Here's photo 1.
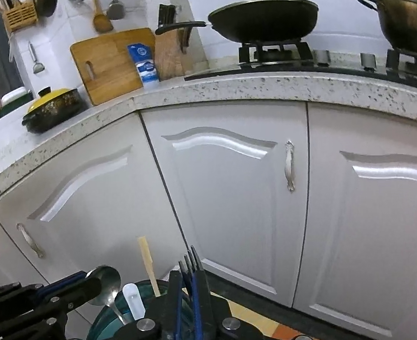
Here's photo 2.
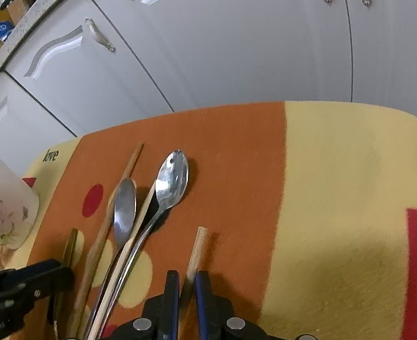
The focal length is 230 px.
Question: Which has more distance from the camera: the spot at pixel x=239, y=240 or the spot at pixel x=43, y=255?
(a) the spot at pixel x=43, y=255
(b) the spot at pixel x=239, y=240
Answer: (a)

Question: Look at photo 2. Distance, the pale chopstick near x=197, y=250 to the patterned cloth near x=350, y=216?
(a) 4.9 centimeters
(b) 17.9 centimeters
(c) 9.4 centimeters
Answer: (c)

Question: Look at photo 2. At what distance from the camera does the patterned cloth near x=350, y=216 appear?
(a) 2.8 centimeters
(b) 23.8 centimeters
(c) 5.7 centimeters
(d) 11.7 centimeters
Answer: (d)

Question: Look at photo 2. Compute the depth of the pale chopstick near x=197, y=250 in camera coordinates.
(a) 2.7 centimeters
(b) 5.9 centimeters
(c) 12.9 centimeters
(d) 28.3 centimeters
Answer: (c)

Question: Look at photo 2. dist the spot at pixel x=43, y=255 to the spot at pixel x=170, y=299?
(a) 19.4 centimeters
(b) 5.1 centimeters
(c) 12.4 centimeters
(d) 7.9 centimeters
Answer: (a)

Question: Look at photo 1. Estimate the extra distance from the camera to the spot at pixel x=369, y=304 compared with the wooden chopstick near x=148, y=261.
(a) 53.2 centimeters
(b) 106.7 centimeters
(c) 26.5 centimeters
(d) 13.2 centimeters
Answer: (c)

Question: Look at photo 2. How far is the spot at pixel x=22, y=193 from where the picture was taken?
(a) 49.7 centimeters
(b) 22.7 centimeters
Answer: (b)

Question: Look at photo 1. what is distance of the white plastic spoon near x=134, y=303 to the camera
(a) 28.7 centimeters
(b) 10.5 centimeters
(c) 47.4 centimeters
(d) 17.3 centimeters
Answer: (d)

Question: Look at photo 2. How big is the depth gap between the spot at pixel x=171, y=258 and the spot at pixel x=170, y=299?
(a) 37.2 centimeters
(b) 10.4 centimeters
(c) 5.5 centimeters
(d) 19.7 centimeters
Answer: (c)

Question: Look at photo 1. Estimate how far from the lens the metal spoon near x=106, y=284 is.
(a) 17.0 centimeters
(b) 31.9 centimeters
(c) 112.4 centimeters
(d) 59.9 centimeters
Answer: (a)

